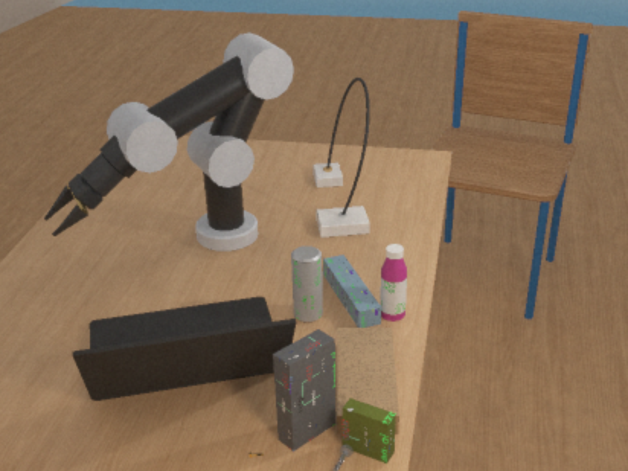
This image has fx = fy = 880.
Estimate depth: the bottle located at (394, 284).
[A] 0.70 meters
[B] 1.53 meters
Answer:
B
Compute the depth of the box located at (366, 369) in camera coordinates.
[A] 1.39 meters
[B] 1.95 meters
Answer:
A
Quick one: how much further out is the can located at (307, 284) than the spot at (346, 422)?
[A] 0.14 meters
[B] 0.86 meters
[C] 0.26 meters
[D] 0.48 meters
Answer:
C
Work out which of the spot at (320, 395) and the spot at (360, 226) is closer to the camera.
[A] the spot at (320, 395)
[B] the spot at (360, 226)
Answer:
A
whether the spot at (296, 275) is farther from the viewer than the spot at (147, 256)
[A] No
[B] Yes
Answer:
A
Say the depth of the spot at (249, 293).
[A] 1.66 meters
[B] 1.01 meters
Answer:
A
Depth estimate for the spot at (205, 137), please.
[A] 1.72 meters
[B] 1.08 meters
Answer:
A
